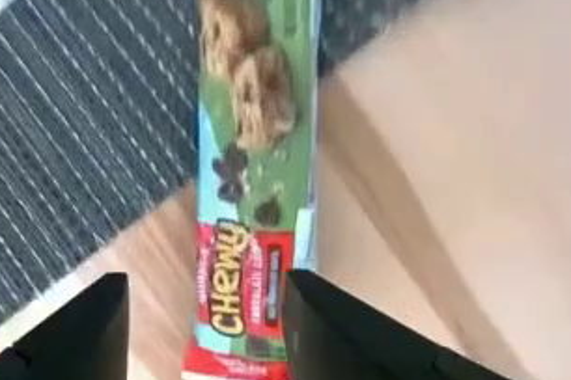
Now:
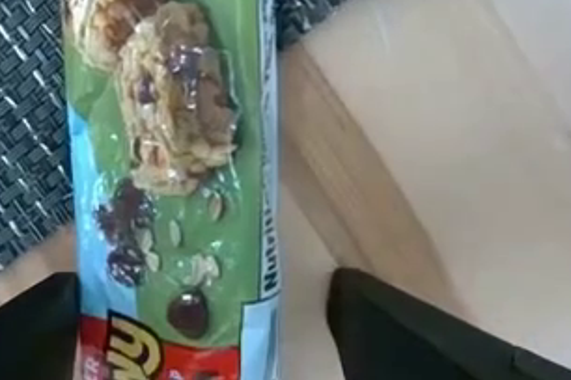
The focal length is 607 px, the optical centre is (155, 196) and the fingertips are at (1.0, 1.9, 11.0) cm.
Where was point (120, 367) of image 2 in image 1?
[223, 251]
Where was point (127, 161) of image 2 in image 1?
[233, 132]
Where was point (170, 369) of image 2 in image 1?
[254, 246]
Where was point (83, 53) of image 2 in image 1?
[212, 75]
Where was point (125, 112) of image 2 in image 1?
[234, 106]
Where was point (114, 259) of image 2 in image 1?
[222, 189]
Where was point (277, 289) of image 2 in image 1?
[319, 203]
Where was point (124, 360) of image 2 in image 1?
[225, 246]
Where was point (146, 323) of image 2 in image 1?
[241, 221]
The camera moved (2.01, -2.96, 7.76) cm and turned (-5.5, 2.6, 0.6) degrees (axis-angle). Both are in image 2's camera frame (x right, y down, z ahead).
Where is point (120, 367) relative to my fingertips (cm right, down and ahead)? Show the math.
Match in image 1: (223, 251)
Lens distortion: small
Corrected for the turn = (223, 251) rotated by (5.5, -2.6, -0.6) degrees = (195, 192)
Disparity in y = 192 - 367 = -175 px
Pixels from centre = 192 - 196 = -4 px
Depth = (focal length × move down - pixels from centre × move ahead) / disparity = (607 × (-2.96) - (-4) × 7.76) / (-175) = (-1796.72 - (-31.04)) / (-175) = -1765.68 / (-175) = 10.1 cm
Right of the camera = (x - centre x) × depth / focal length = (120 - 155) × 10.1 / 607 = -0.6 cm
Down from the camera = (y - centre y) × depth / focal length = (367 - 196) × 10.1 / 607 = 2.8 cm
From the fingertips = (right, down, depth) - fingertips = (-0.6, 2.8, 10.1) - (1.0, 1.9, 11.0) = (-1.6, 0.9, -0.9) cm
If I closed now, would that point be between the fingertips? yes
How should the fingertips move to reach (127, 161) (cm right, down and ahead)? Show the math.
Match in image 1: (233, 132)
Lens distortion: small
Corrected for the turn = (233, 132) rotated by (5.5, -2.6, -0.6) degrees = (205, 72)
Disparity in y = 72 - 161 = -89 px
Pixels from centre = 72 - 196 = -124 px
Depth = (focal length × move down - pixels from centre × move ahead) / disparity = (607 × (-2.96) - (-124) × 7.76) / (-89) = (-1796.72 - (-962.24)) / (-89) = -834.48 / (-89) = 9.4 cm
Right of the camera = (x - centre x) × depth / focal length = (127 - 155) × 9.4 / 607 = -0.4 cm
Down from the camera = (y - centre y) × depth / focal length = (161 - 196) × 9.4 / 607 = -0.5 cm
From the fingertips = (right, down, depth) - fingertips = (-0.4, -0.5, 9.4) - (1.0, 1.9, 11.0) = (-1.4, -2.4, -1.6) cm
If I closed now, would that point be between the fingertips? no
